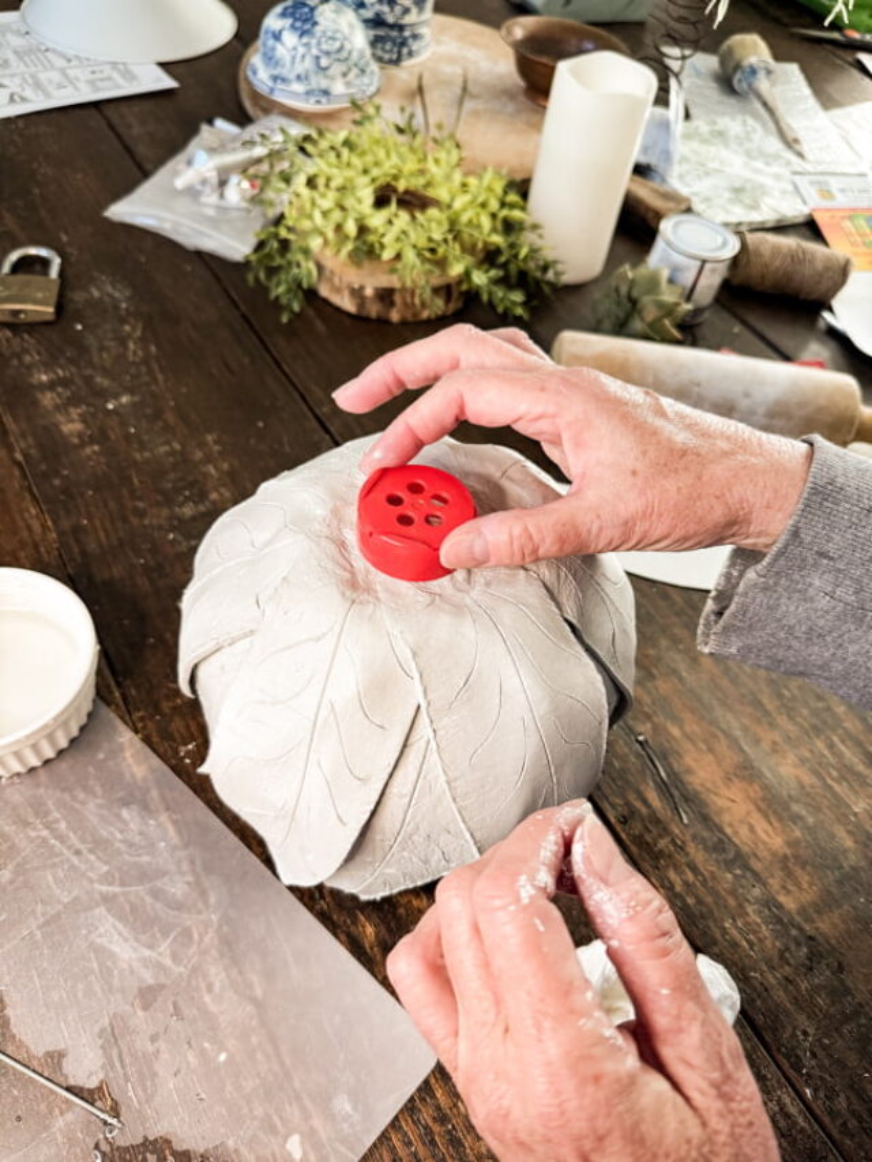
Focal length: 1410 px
Held next to each other, which is bigger, the tree bark slice at column 382, row 292 or the white pillar candle at column 587, row 155? -> white pillar candle
Can I get the width of the air dry clay dome at column 397, row 677, in inches? -> 7.7
How far away does the tree bark slice at column 382, row 292 sit from the point where this was shot, in inches? -> 34.5
Ranking the plastic bag at column 192, row 207 and the air dry clay dome at column 397, row 677 by distance from the camera, which comes out farther? -> plastic bag
